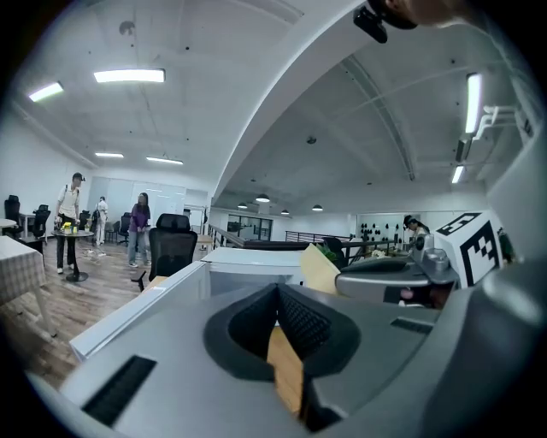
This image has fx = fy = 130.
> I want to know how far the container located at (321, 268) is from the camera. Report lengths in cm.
16.8
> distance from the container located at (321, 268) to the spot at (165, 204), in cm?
529.1
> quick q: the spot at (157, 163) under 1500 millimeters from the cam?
No
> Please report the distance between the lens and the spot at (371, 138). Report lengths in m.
2.271
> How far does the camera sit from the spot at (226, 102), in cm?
198.5
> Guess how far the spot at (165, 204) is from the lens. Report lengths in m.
3.769
